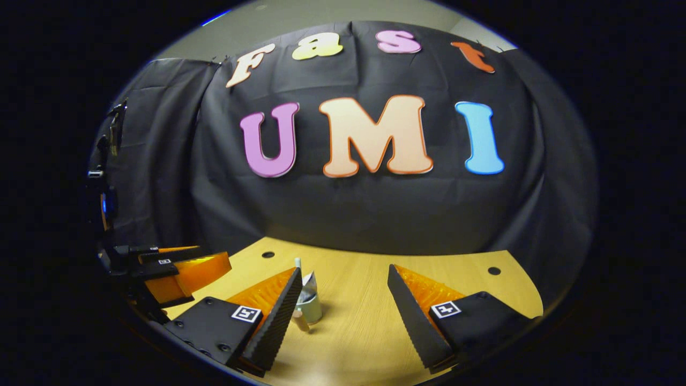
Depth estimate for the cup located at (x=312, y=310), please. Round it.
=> approximately 28 cm
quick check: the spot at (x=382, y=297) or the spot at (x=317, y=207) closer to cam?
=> the spot at (x=382, y=297)
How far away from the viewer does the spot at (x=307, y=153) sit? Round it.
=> approximately 58 cm
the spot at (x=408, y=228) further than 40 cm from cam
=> yes
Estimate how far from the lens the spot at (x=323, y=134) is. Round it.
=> approximately 55 cm
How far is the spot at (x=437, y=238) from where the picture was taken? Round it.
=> approximately 54 cm
